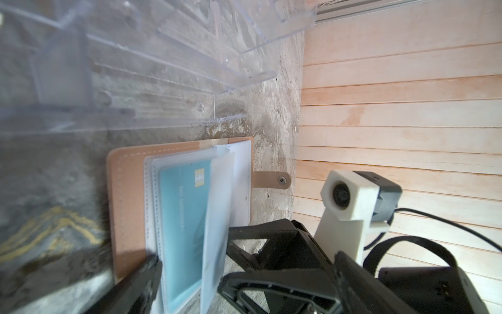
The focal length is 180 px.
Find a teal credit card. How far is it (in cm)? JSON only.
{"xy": [183, 181], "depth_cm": 10.5}
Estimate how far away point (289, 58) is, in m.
0.366
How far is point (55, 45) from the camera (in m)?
0.060
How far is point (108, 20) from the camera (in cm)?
7.3
